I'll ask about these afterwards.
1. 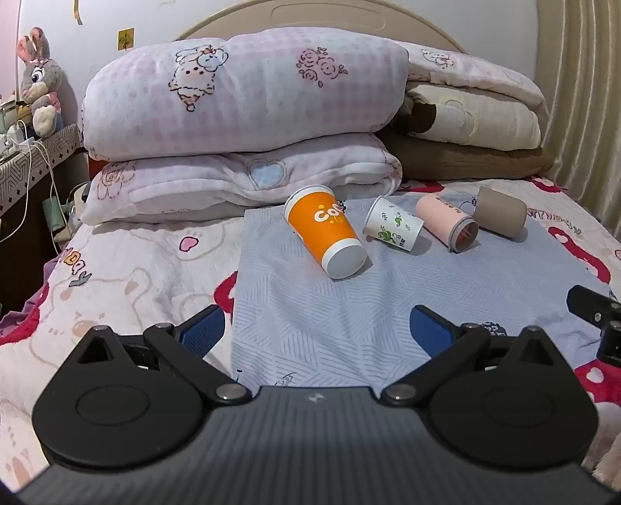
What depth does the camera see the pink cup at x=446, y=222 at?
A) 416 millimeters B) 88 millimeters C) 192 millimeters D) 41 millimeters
A

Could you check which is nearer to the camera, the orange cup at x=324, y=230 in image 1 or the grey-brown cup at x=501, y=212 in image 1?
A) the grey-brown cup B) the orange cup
B

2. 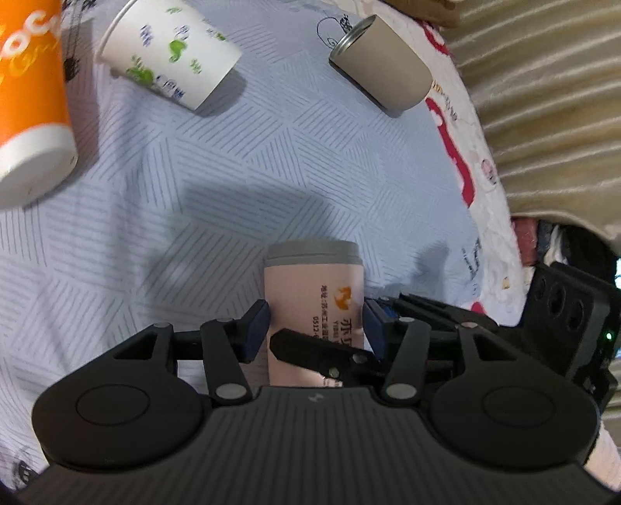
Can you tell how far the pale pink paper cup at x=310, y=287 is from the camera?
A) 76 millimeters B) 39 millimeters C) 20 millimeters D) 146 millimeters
D

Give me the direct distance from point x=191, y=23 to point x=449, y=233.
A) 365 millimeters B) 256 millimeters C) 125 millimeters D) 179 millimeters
A

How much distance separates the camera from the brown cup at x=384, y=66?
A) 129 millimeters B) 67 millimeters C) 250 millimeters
C

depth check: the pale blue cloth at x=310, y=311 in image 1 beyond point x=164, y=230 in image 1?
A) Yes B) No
B

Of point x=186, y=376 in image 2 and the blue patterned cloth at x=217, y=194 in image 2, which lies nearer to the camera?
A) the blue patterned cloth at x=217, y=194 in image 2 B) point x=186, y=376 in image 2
B

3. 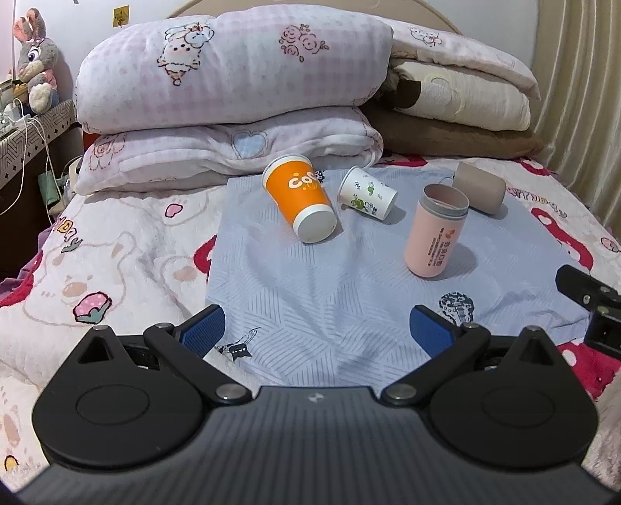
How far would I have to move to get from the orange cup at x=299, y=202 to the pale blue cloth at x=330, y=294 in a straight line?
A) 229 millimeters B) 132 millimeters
B

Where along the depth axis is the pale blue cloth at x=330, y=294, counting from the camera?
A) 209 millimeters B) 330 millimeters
B

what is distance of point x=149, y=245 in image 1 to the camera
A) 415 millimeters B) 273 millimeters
A

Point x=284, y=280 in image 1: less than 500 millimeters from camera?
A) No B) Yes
B

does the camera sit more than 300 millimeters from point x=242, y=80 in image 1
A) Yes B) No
A

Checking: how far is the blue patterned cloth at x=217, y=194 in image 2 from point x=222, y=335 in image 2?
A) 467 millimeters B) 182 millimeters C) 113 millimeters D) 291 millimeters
C

